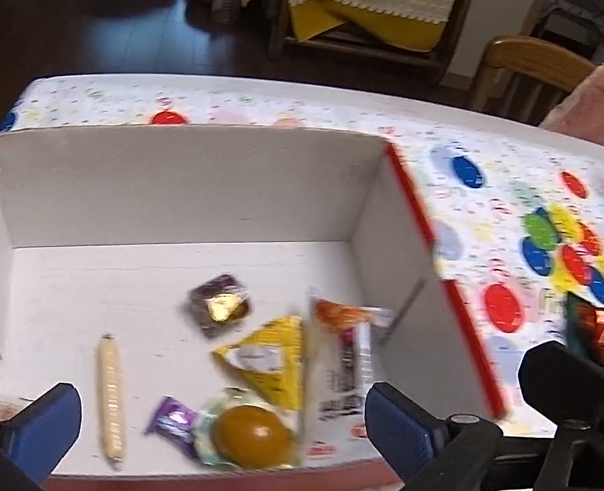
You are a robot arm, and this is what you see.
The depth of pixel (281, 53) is 206.9cm.
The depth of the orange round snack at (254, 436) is 27.4cm.
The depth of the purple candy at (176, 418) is 29.2cm.
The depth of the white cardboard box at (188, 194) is 35.2cm.
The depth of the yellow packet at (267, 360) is 30.5cm.
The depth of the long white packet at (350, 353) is 30.0cm.
